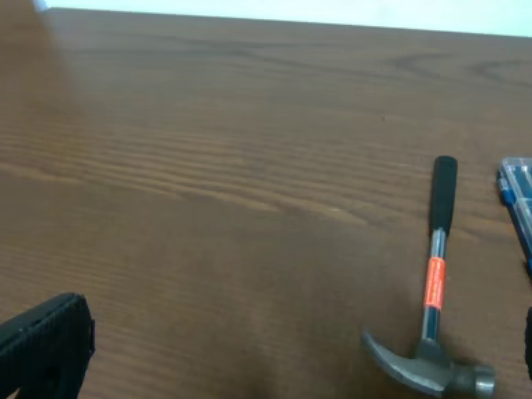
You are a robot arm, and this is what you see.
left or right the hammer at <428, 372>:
Right
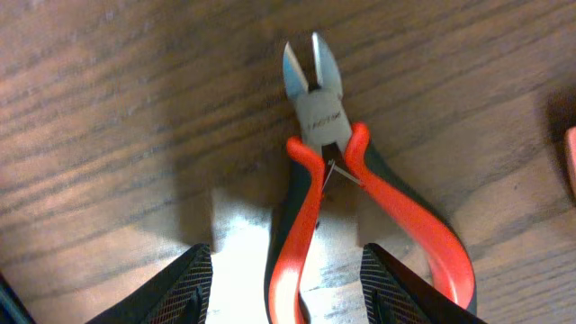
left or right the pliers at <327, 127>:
Right
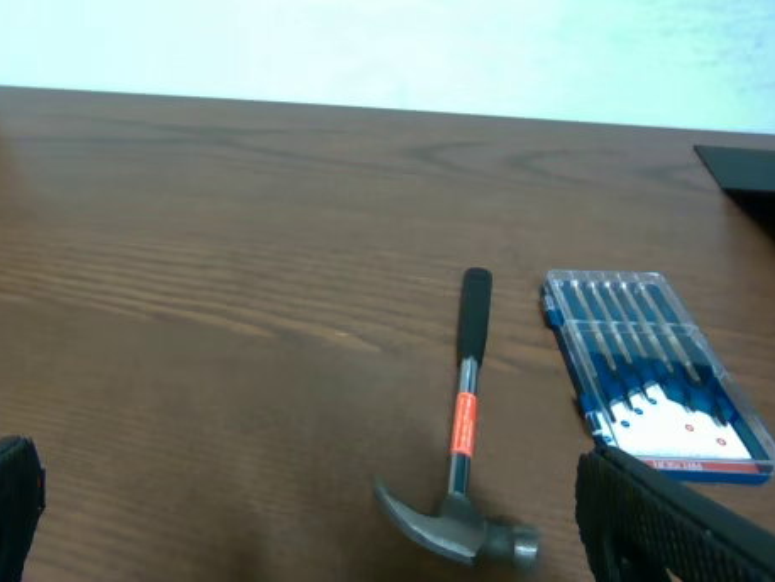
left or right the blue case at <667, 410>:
Right
